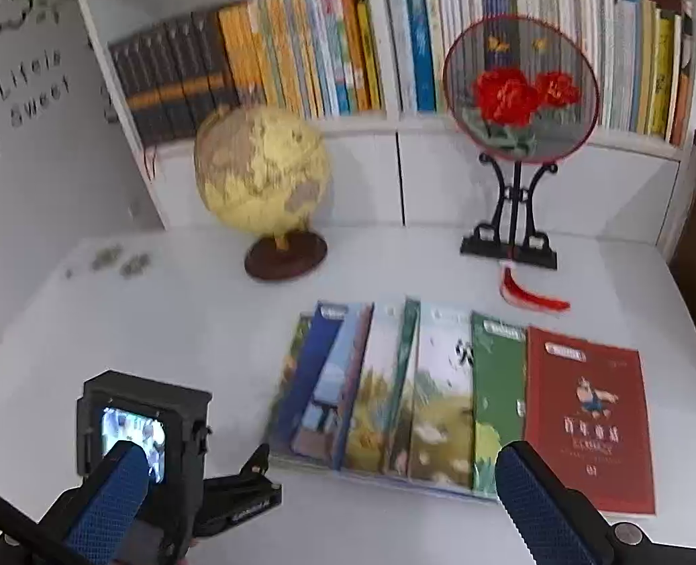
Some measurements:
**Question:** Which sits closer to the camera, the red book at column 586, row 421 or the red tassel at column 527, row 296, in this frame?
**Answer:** the red book

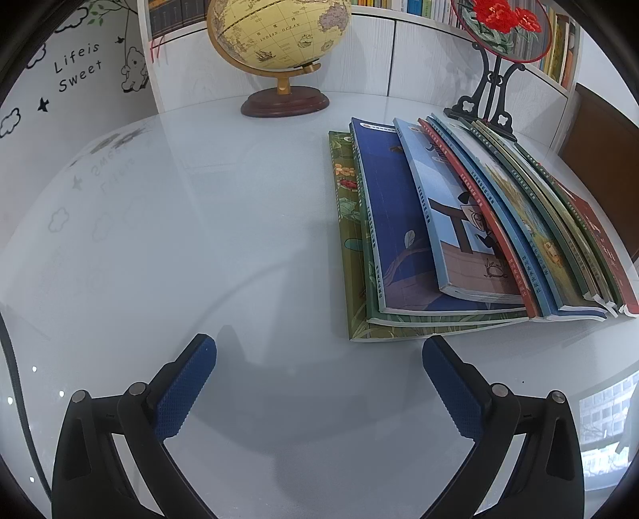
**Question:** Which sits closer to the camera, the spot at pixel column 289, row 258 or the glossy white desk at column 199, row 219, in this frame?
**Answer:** the spot at pixel column 289, row 258

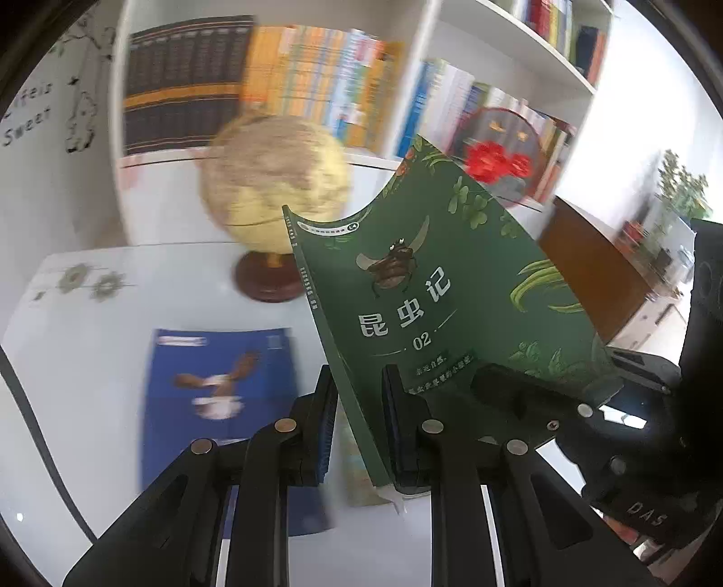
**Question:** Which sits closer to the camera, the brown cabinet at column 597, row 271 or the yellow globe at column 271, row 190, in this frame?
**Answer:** the yellow globe

